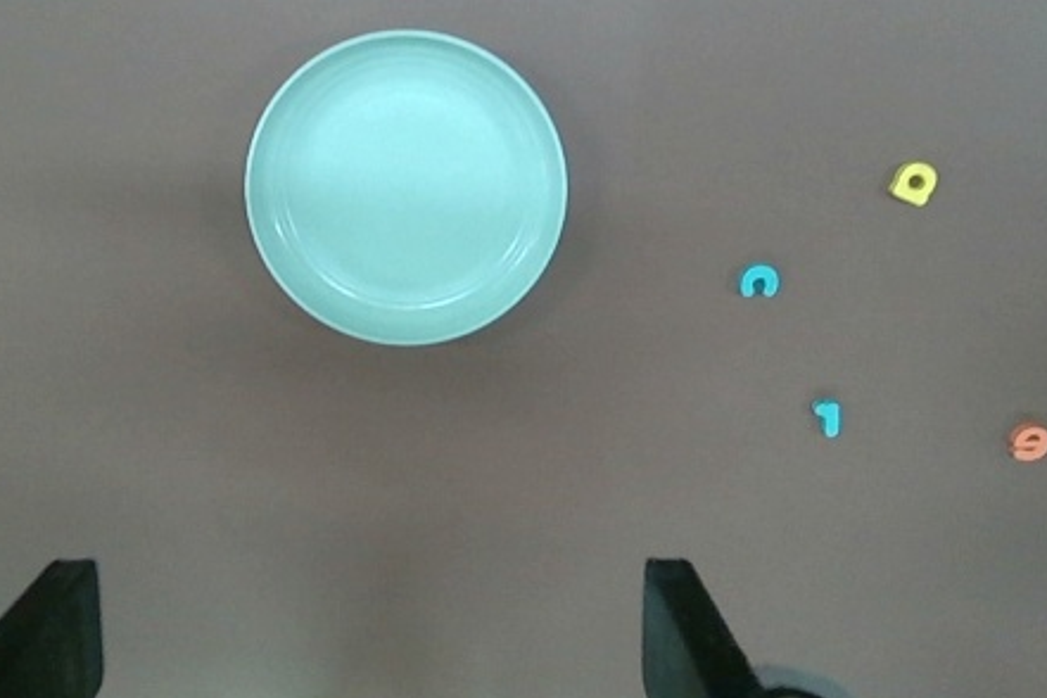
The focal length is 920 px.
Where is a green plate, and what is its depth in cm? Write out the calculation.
Position in the image: (407, 186)
Edges: (245, 188), (568, 188)
Apparent size = 568 - 245 = 323 px
Actual size ≈ 19.9 cm
Distance from the camera = focal length × actual size / apparent size = 920 × 19.9 / 323 = 56.7 cm
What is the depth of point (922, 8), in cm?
56.9
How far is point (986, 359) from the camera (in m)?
0.626
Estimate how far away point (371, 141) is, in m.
0.581
